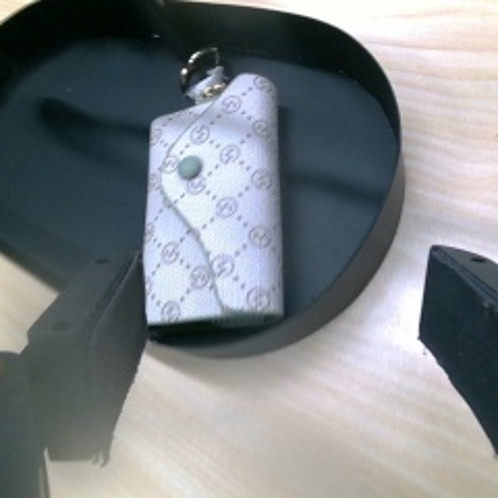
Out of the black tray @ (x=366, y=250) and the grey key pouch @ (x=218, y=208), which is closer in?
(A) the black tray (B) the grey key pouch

A

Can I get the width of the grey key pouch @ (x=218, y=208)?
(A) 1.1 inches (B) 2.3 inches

B

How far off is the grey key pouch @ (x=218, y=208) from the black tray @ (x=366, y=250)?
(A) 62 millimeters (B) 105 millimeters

A

